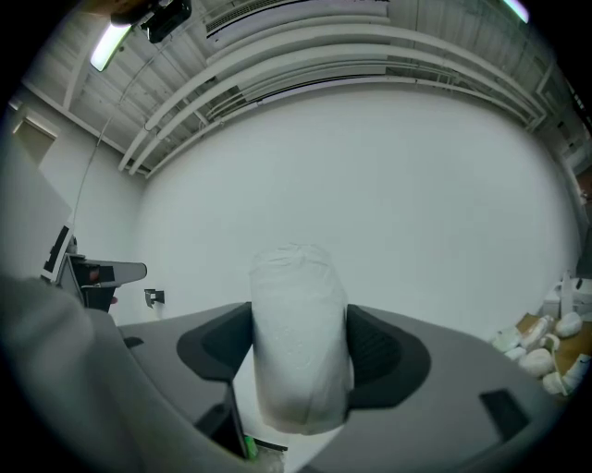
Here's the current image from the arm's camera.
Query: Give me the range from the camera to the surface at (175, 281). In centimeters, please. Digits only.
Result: 73.3
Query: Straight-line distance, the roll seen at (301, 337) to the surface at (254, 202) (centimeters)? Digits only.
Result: 70.1
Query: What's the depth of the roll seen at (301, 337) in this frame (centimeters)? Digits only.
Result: 6.9
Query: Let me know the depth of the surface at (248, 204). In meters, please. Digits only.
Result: 0.703
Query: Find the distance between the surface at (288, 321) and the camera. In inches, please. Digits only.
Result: 2.9
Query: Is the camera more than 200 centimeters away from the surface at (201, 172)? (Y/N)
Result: N
